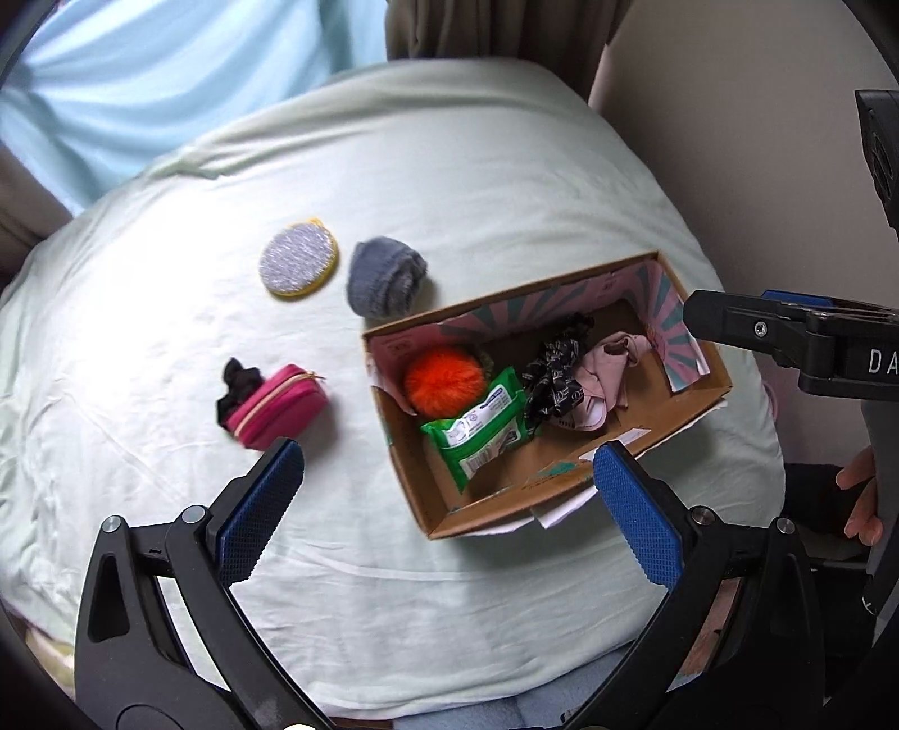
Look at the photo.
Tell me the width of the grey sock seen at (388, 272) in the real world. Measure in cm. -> Around 7.6 cm, I'd say.
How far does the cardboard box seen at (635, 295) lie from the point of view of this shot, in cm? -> About 37.7 cm.
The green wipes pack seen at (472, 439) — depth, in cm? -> That's 29.9 cm.
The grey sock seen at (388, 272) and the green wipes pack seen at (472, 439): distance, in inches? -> Around 7.1 in.
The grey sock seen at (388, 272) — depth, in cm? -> I'd say 33.7 cm.
